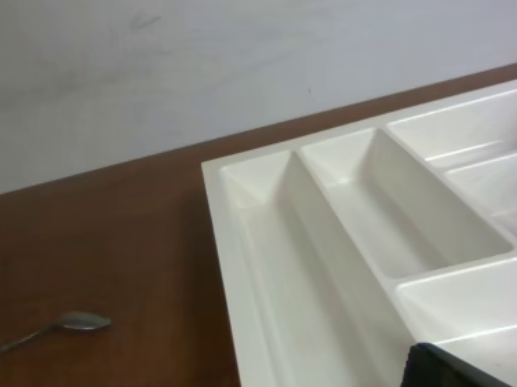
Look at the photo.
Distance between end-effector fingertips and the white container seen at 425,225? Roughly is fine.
0.32 metres
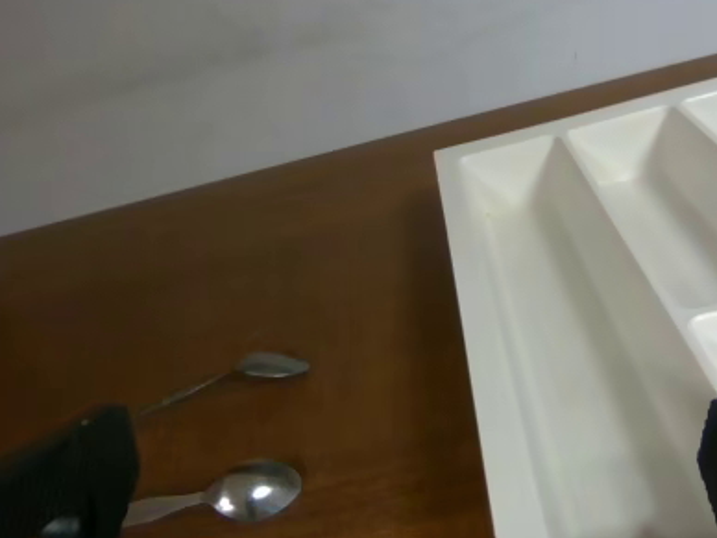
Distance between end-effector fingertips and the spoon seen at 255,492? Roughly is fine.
0.23 metres
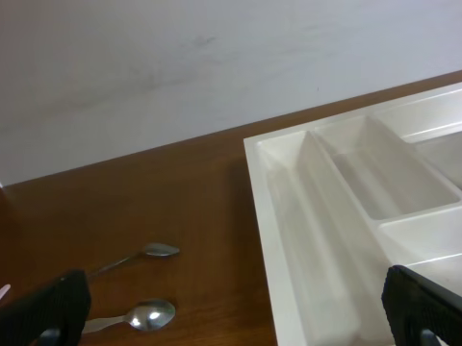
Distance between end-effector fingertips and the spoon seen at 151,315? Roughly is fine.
0.22 metres
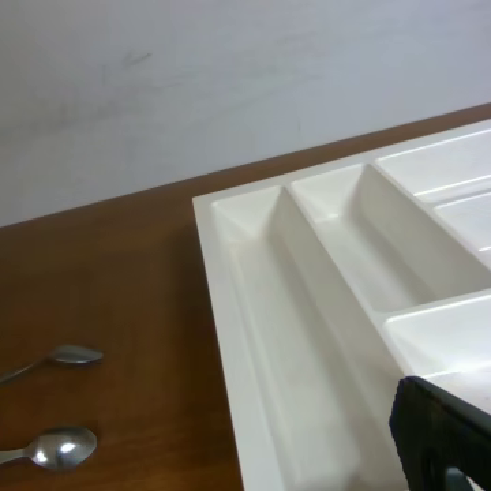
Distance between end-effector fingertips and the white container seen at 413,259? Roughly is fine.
0.32 metres
